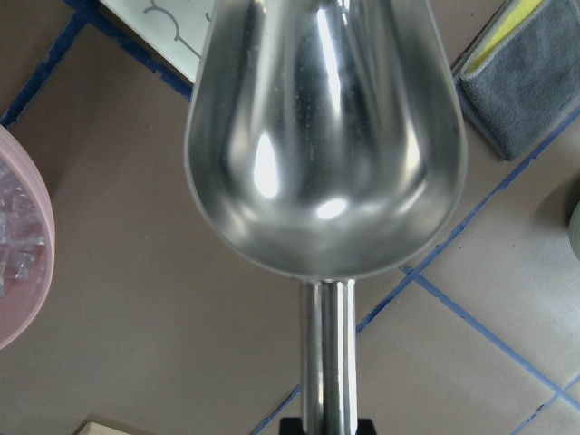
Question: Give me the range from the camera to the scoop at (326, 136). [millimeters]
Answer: That's 119mm.

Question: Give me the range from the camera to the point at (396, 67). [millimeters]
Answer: That's 124mm.

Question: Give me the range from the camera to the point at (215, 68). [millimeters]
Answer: That's 137mm.

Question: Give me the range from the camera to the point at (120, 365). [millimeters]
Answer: That's 426mm.

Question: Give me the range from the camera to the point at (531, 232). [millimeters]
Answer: That's 490mm.

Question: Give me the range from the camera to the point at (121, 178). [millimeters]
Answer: That's 346mm.

